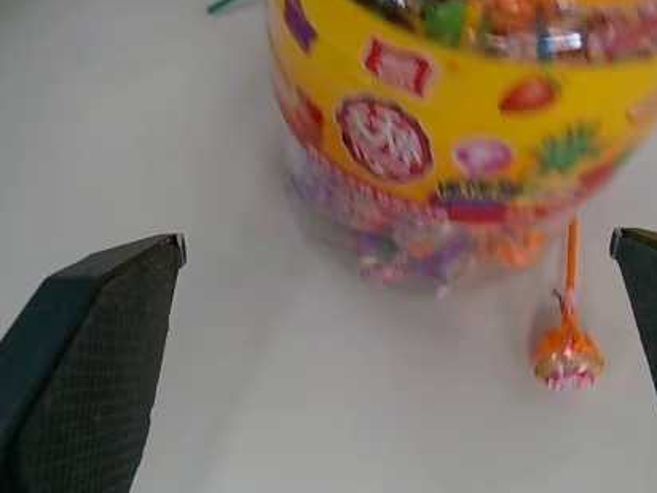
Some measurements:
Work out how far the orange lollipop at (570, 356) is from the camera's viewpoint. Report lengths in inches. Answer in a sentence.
The distance from the camera to the orange lollipop at (570, 356) is 10.0 inches.

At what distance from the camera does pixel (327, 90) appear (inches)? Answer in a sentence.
Pixel (327, 90) is at a depth of 6.9 inches.

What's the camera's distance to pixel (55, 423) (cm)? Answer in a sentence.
Pixel (55, 423) is at a depth of 6.5 centimeters.

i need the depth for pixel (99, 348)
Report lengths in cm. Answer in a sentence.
The depth of pixel (99, 348) is 7.5 centimeters.

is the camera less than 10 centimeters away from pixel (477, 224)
no

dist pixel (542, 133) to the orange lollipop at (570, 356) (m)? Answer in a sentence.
A string stretched from pixel (542, 133) to the orange lollipop at (570, 356) would measure 0.126 meters.

